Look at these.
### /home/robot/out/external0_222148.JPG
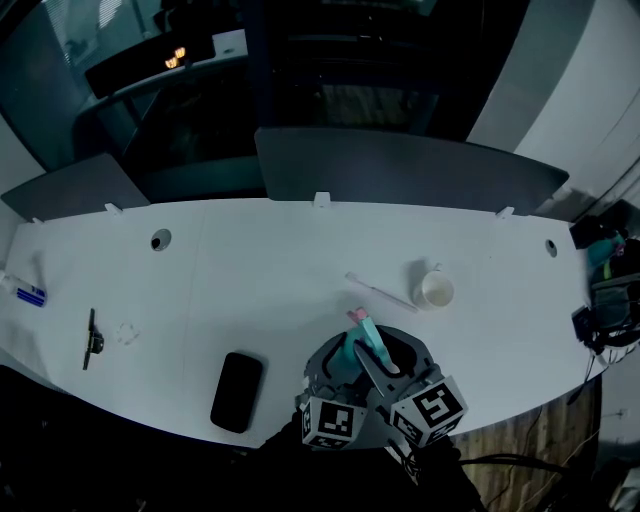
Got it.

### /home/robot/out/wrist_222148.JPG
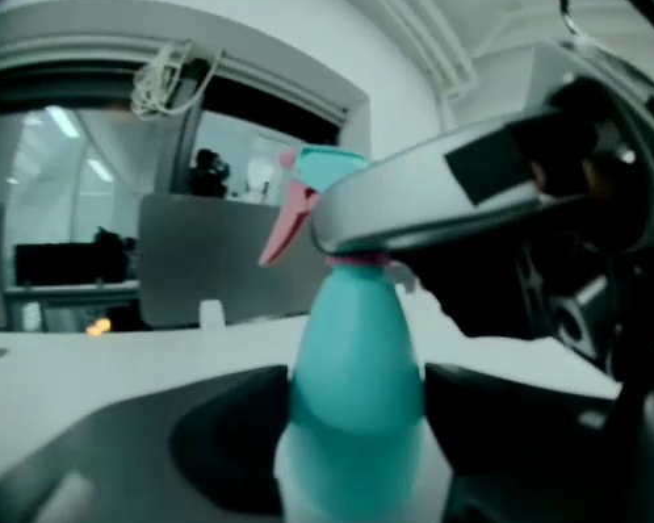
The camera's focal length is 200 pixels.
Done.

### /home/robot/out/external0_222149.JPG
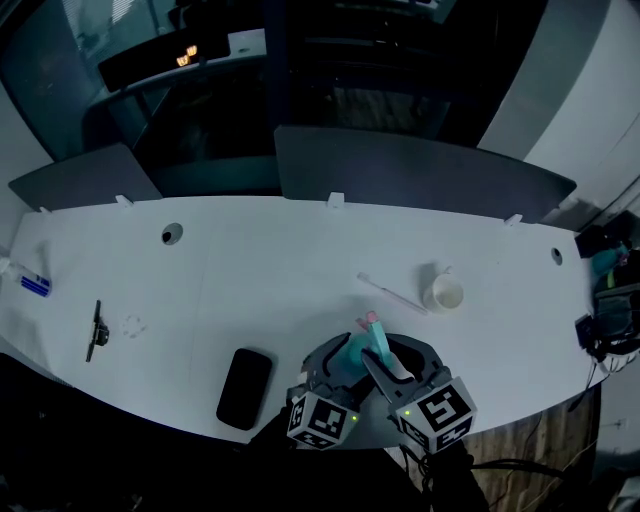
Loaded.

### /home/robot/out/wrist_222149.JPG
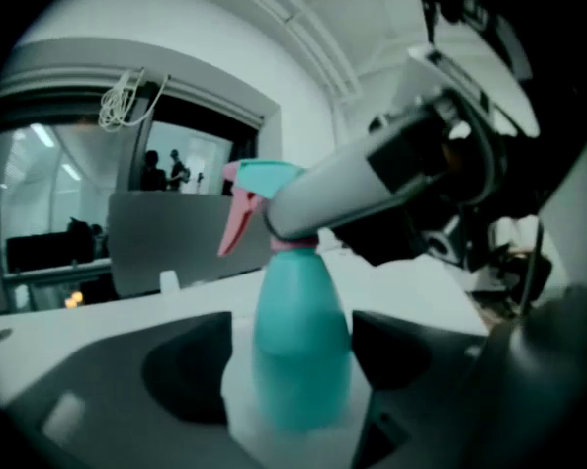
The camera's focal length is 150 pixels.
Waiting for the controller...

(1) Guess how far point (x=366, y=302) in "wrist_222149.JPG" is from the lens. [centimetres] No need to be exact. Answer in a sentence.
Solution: The estimated depth of point (x=366, y=302) in "wrist_222149.JPG" from the camera is 25 centimeters.
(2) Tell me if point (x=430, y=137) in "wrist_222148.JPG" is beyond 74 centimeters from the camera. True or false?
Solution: true
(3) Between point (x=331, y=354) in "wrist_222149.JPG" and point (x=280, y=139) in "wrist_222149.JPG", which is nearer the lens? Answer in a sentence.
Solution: Of point (x=280, y=139) in "wrist_222149.JPG" and point (x=331, y=354) in "wrist_222149.JPG", the one in front from the camera's view is point (x=331, y=354) in "wrist_222149.JPG".
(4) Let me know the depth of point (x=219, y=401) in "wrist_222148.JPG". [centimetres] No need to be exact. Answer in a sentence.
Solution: In camera coordinates, point (x=219, y=401) in "wrist_222148.JPG" has a depth of 4 centimeters.
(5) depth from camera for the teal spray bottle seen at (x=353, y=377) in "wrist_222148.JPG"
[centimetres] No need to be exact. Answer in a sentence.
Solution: The range from the camera to the teal spray bottle seen at (x=353, y=377) in "wrist_222148.JPG" is 5 centimeters.
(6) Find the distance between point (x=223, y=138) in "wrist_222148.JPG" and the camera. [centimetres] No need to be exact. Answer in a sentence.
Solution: As far as I can tell, point (x=223, y=138) in "wrist_222148.JPG" is 94 centimeters from the camera.
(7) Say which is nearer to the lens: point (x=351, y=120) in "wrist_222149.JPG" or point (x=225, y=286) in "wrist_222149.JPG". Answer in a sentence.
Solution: Depth-wise, of point (x=351, y=120) in "wrist_222149.JPG" and point (x=225, y=286) in "wrist_222149.JPG", the nearer is point (x=225, y=286) in "wrist_222149.JPG".
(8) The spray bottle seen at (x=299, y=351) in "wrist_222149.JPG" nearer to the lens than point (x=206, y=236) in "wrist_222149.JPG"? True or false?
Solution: true
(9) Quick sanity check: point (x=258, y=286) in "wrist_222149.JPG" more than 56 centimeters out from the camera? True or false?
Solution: false
